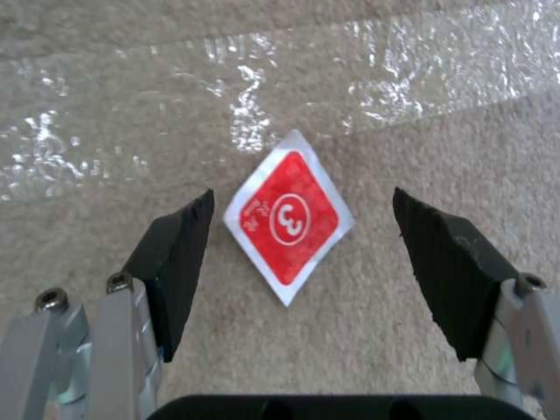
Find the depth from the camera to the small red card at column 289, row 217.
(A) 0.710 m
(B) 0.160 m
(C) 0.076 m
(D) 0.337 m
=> (B)
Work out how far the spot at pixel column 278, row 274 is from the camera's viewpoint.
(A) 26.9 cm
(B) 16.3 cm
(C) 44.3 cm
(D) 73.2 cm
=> (B)
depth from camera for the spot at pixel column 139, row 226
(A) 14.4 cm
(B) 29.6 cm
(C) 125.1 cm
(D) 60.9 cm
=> (A)
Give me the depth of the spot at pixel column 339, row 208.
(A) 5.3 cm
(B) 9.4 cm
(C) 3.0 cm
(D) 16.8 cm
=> (D)
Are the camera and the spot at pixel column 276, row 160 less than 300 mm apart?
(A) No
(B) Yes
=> (B)
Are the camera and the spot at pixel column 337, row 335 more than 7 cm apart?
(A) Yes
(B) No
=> (A)
